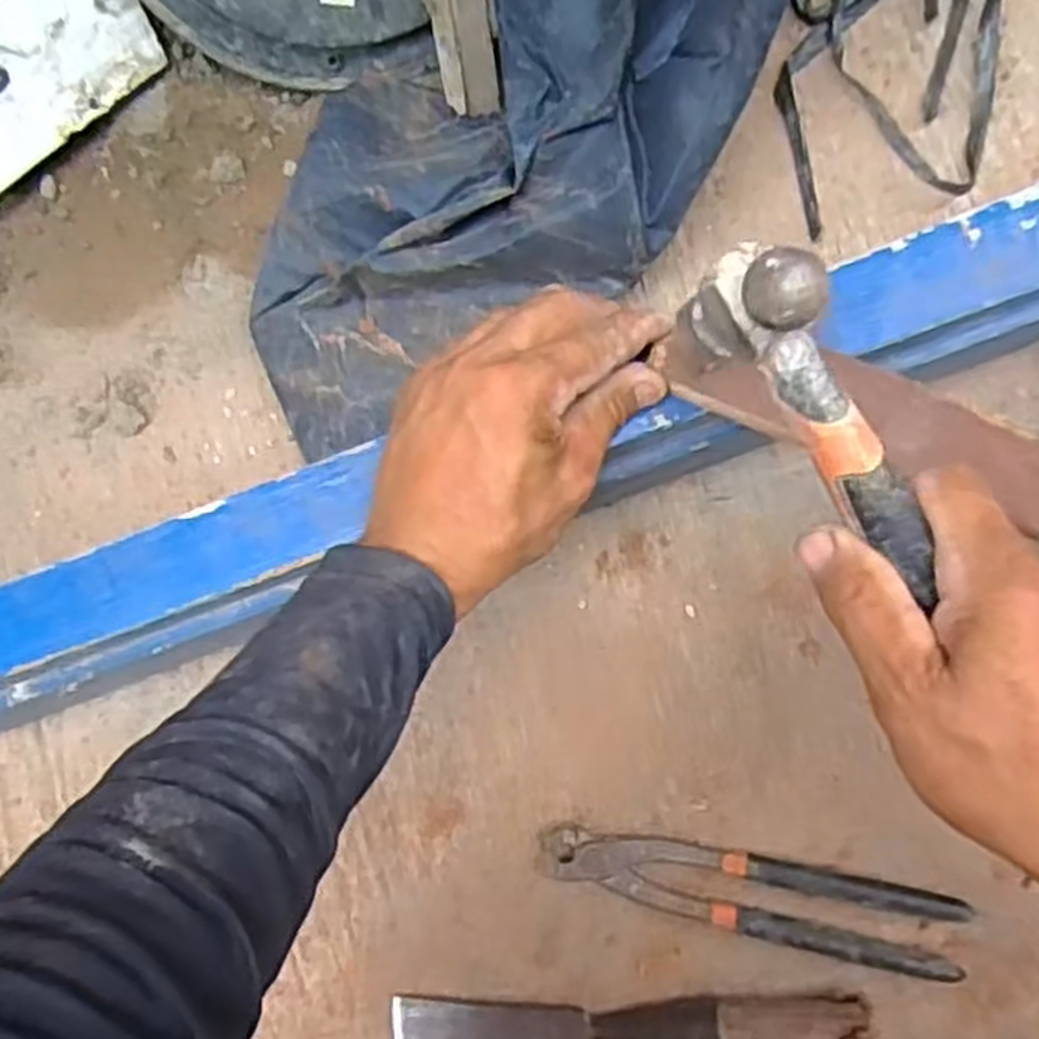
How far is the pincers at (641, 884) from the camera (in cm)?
53.2
